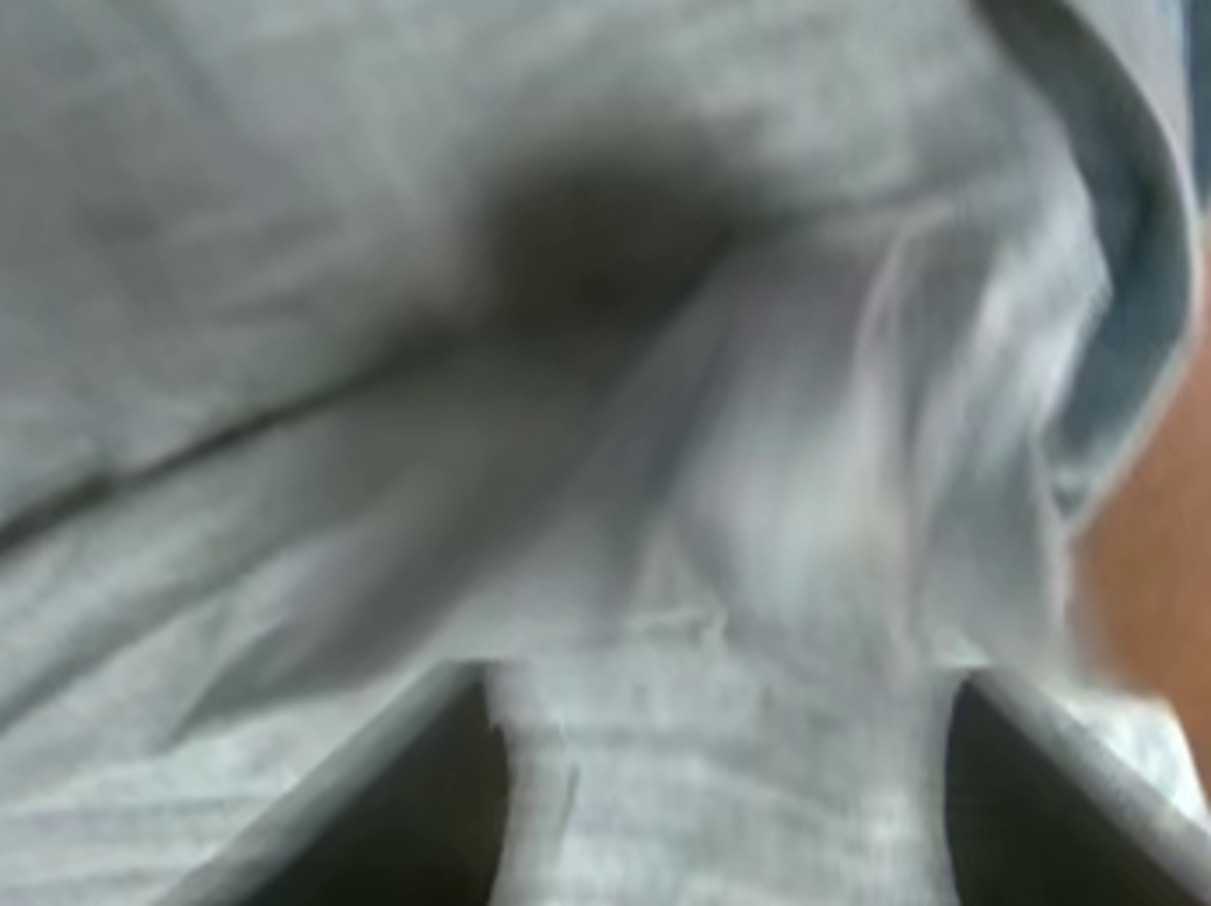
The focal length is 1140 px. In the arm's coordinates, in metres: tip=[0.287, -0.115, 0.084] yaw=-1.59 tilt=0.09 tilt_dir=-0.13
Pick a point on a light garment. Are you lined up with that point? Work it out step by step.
Light garment: at (421, 134)
Where the gripper would land: (715, 329)
Offset right in the image: about -0.045 m
Offset up in the image: about 0.032 m
Image right, in the arm's axes = (cos(yaw), sin(yaw)) = (cos(-1.59), sin(-1.59)) = (-0.019, -1.000)
Image up, in the arm's axes = (-sin(yaw), cos(yaw)) = (1.000, -0.019)
Move = offset right * image right + offset up * image up = -0.045 * (-0.019, -1.000) + 0.032 * (1.000, -0.019) = (0.033, 0.044) m
Goal = tip + move = (0.287, -0.115) + (0.033, 0.044) = (0.320, -0.071) m
Length of the move = sqrt(0.033^2 + 0.044^2) = 0.055 m
Lined up (within 0.02 m)? 0.055 >= 0.02, so no
